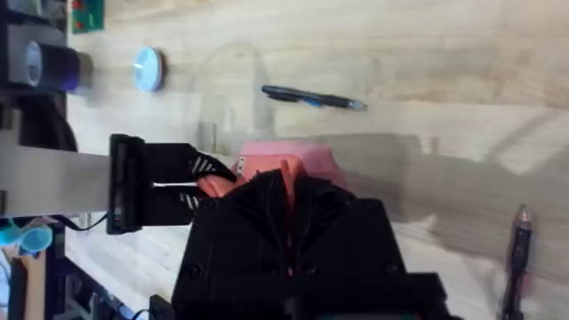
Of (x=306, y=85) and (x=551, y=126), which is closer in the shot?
(x=551, y=126)

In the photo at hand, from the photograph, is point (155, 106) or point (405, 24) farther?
point (155, 106)

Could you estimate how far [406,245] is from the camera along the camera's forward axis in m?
0.331

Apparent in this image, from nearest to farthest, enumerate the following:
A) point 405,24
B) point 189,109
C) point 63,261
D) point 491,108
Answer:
point 491,108 < point 405,24 < point 189,109 < point 63,261

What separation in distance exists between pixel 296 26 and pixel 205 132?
219mm

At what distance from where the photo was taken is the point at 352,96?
35.9cm

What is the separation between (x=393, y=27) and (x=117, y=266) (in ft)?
2.345

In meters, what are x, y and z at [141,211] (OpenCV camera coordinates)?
(-0.157, 0.060, 0.348)

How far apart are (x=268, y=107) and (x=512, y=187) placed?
0.282 metres

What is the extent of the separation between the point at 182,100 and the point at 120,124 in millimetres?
217

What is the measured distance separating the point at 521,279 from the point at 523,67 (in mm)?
175

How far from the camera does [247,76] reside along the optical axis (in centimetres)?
45.4

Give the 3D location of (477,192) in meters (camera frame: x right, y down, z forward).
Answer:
(0.169, 0.033, 0.290)

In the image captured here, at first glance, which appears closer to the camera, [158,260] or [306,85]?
[306,85]

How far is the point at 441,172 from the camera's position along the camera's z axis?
308mm

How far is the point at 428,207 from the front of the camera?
0.316 metres

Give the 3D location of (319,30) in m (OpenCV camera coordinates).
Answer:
(0.037, -0.146, 0.381)

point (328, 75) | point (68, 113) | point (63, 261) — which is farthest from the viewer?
point (63, 261)

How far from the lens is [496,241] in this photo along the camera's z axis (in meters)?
0.283

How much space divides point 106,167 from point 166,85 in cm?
27.8

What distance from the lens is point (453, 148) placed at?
0.986 feet

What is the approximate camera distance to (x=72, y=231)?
2.788ft

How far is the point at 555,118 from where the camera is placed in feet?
0.838
